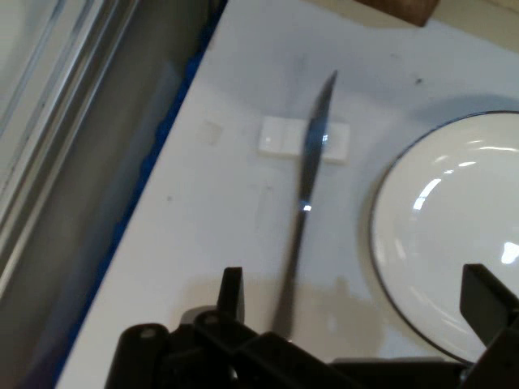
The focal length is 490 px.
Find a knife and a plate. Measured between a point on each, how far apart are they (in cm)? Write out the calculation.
Knife: at (308, 194), depth ≈ 40.7 cm
Plate: at (454, 236), depth ≈ 37.3 cm
Difference in the image plane ≈ 11.1 cm
Depth difference = 40.7 - 37.3 = 3.4 cm
Distance = √(difference in the image plane² + depth difference²) = √(11.1² + 3.4²) = 11.6 cm
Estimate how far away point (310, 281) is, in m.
0.398
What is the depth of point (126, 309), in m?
0.430
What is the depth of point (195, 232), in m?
0.426
